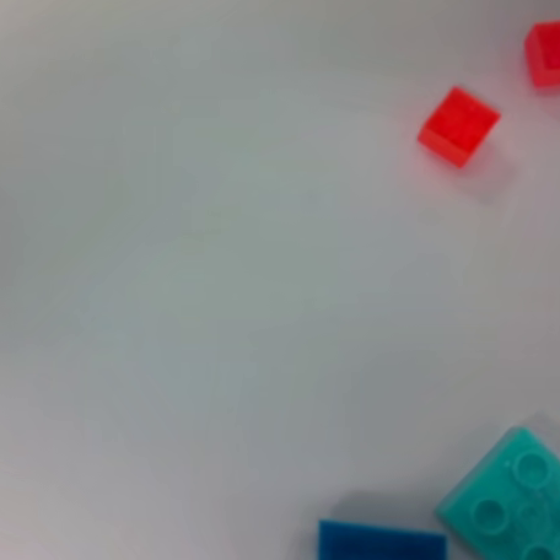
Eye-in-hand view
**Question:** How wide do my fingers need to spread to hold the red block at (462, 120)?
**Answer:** 1.5 centimeters, roughly.

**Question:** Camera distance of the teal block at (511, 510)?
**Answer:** Maybe 19.4 centimeters.

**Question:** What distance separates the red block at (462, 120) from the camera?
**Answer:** It's 21.4 centimeters away.

